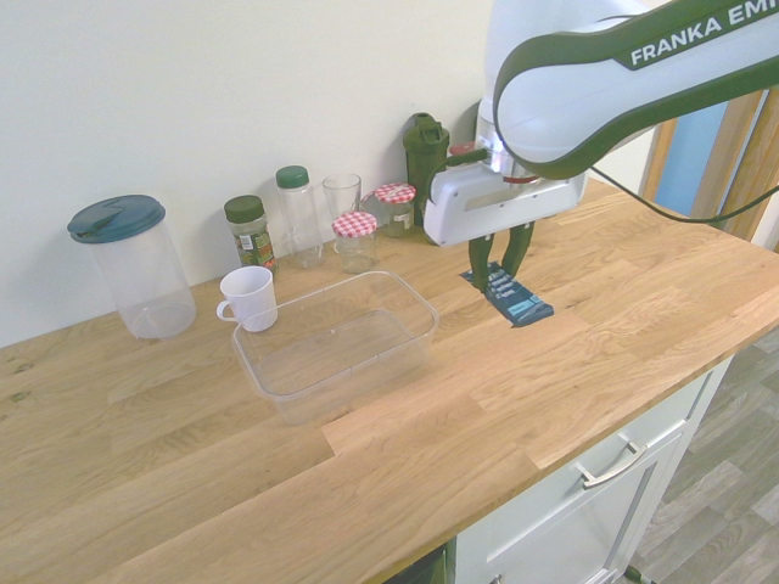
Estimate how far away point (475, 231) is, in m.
0.518
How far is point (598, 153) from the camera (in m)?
0.319
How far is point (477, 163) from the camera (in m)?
0.483
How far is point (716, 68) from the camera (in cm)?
25.7
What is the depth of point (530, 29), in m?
0.390
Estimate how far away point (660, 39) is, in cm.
26.6
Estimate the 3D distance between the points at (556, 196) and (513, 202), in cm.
6.2
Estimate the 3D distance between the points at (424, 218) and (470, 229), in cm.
5.1
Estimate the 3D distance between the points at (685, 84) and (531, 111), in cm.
8.9
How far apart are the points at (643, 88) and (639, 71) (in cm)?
1.0
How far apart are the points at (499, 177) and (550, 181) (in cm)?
7.7
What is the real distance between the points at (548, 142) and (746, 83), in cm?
10.9
